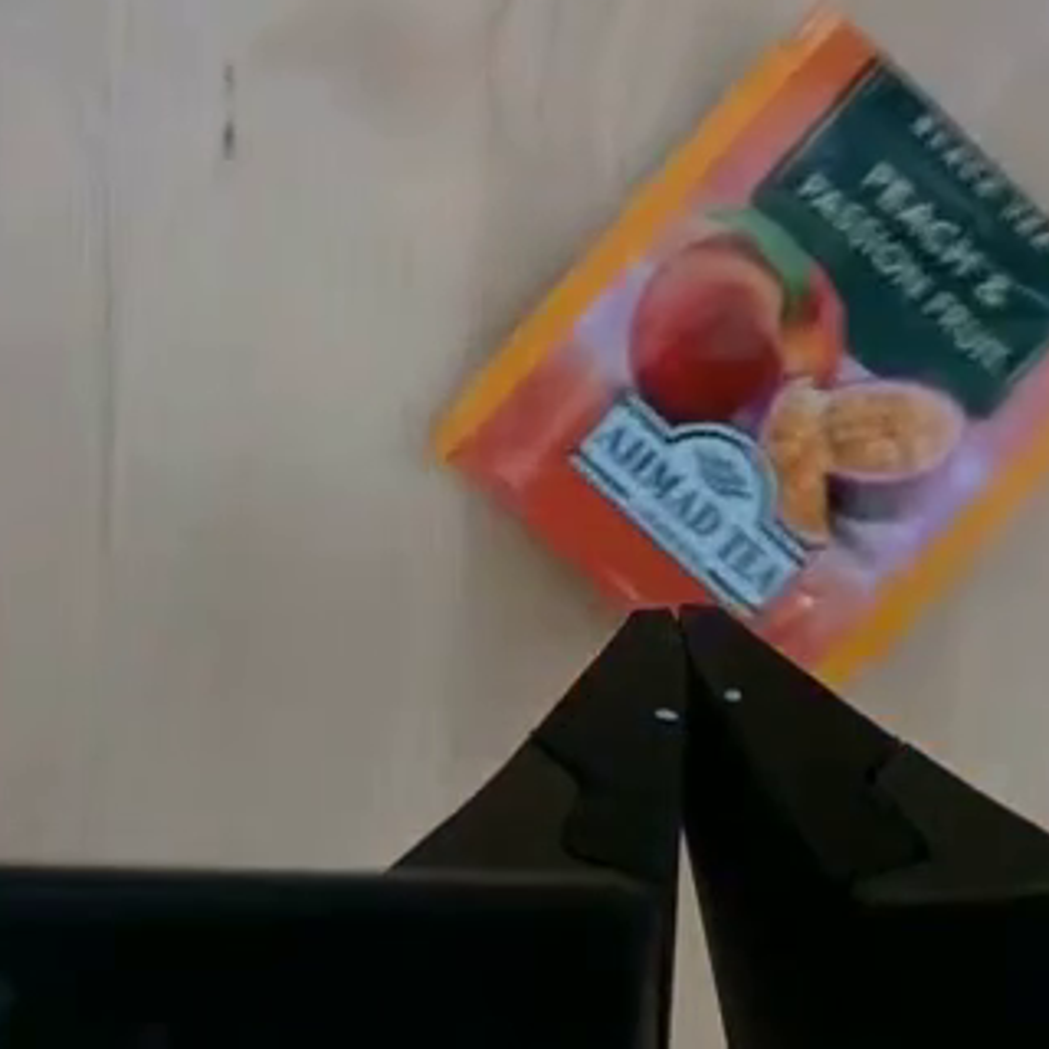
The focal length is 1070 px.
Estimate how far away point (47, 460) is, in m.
0.14
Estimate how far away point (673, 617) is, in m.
0.10
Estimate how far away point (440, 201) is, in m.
0.14
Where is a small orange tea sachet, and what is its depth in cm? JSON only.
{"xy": [831, 349], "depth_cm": 14.1}
